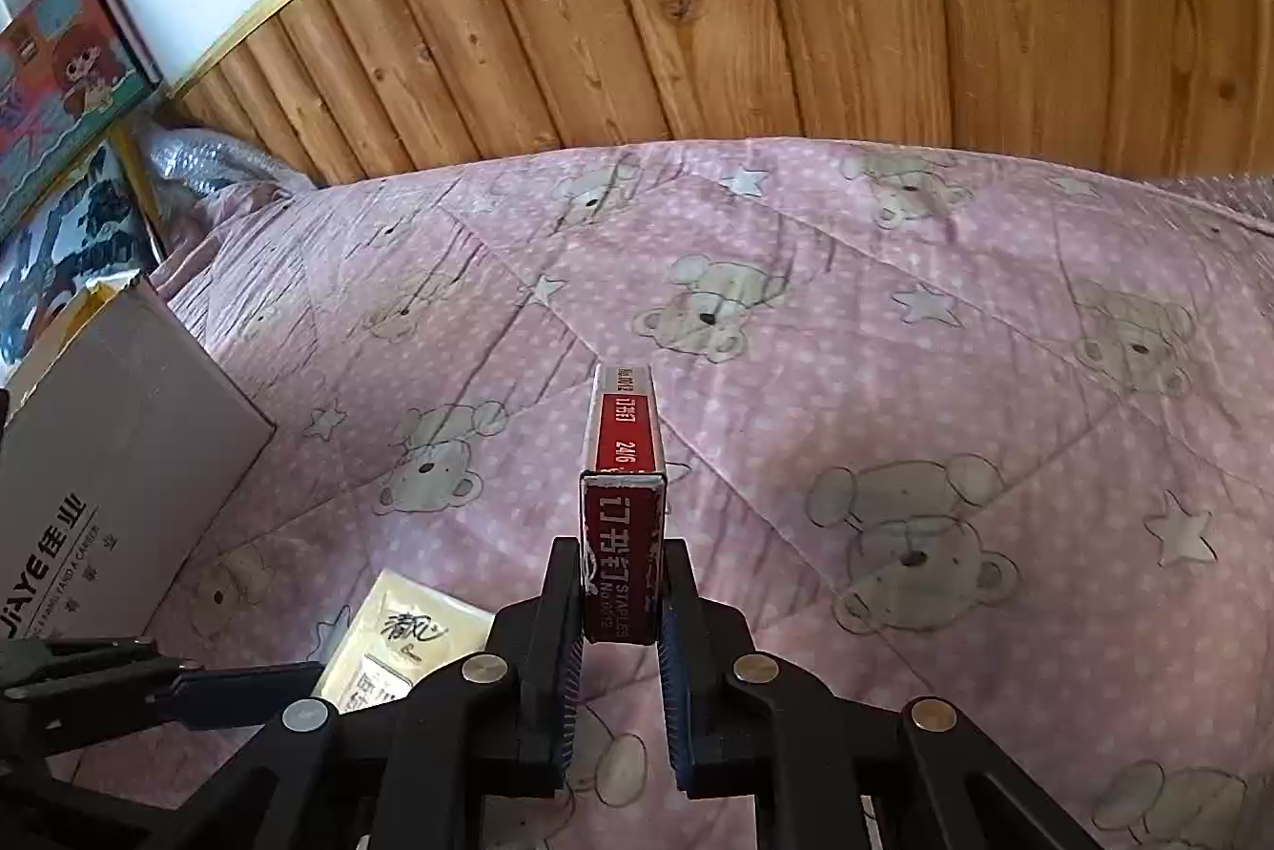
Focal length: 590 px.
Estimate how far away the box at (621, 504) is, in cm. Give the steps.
Real span ~ 1.4 cm
Edges: (581, 504), (665, 504)
Span in pixels = 665 - 581 = 84 px
Depth = focal length * real span / span in pixels = 590 * 1.4 / 84 = 9.8 cm
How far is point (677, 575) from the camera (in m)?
0.11
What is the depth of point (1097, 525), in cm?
12.6
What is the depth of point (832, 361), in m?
0.20
